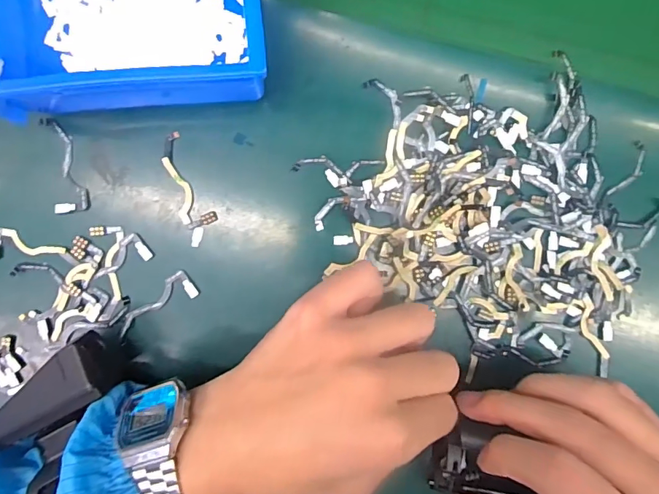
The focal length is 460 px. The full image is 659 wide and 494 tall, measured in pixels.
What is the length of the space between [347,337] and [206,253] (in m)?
0.103

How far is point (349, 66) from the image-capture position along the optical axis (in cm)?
25.2

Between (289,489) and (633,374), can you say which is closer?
(289,489)

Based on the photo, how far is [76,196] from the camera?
0.834 feet

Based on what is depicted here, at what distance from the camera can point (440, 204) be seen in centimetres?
25.3

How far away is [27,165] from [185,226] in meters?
0.094

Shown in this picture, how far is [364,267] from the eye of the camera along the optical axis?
223 mm

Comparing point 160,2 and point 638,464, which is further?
point 160,2

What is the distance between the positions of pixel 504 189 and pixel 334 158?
94 mm

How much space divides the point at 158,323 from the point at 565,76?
261 millimetres

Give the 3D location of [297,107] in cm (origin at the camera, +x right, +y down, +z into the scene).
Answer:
(-1.8, -7.7, 25.3)

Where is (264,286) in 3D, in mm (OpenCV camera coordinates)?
(-38, 23, 262)

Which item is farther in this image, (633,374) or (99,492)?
(633,374)

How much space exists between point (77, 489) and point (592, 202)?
0.288 metres

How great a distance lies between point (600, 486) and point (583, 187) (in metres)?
0.151

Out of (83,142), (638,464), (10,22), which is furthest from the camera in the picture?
(83,142)

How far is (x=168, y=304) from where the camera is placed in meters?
0.259

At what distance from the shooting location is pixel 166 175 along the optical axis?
0.253 meters

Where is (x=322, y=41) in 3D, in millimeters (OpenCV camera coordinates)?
(-4, -112, 252)

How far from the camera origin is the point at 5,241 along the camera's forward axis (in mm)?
253

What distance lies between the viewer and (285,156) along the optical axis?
0.257 m

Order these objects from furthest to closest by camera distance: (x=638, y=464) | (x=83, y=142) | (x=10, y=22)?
(x=83, y=142) → (x=10, y=22) → (x=638, y=464)

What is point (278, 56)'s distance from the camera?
9.77 inches
